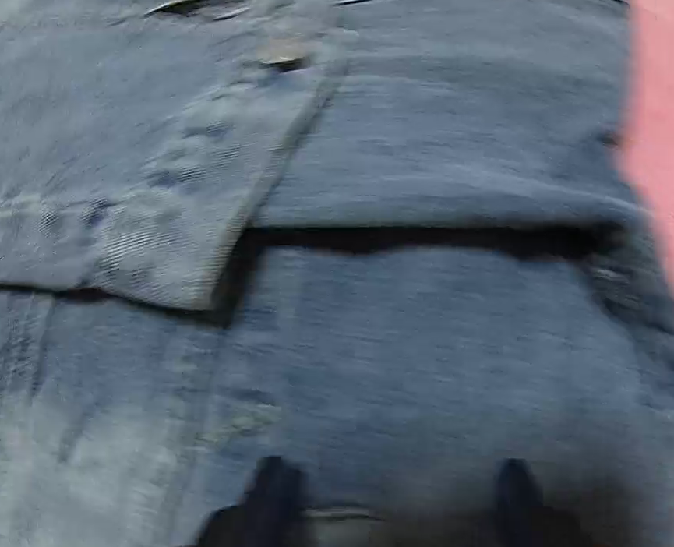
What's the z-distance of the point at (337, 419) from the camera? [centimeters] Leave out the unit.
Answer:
11.8
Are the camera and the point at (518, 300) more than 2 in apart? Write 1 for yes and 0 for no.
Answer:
1
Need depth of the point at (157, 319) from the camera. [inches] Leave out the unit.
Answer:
5.4
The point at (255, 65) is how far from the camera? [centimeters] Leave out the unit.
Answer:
17.8
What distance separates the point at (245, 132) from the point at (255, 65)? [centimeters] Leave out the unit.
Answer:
4.1
